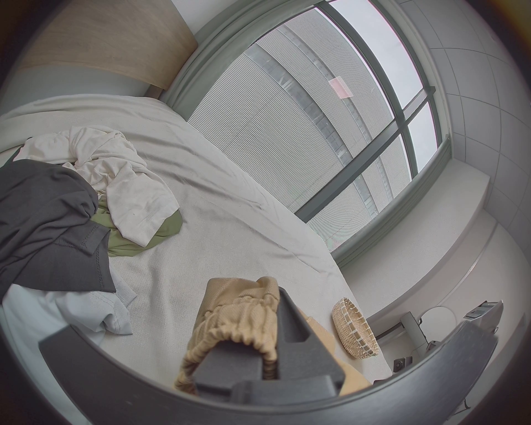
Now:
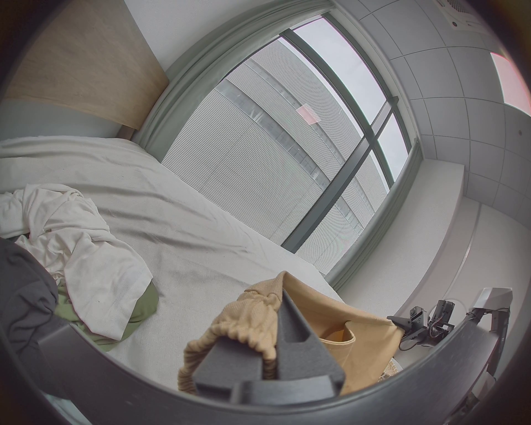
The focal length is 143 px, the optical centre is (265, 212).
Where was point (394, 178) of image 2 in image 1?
[418, 168]
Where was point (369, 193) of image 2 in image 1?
[391, 177]
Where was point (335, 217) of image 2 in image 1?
[352, 195]
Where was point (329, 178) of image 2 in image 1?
[353, 155]
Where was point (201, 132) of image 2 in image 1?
[227, 94]
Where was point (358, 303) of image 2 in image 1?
[358, 284]
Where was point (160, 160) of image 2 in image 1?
[186, 119]
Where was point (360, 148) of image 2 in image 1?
[389, 130]
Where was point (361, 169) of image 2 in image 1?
[387, 151]
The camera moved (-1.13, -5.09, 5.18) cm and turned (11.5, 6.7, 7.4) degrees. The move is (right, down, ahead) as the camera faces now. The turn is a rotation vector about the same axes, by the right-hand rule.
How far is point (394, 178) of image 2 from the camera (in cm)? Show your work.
Same point in image 1: (418, 168)
Lens distortion: too large to triangulate
Depth by eye ≈ 160.9 cm
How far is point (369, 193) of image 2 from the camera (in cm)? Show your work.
Same point in image 1: (391, 177)
Lens distortion: too large to triangulate
Depth by eye ≈ 149.0 cm
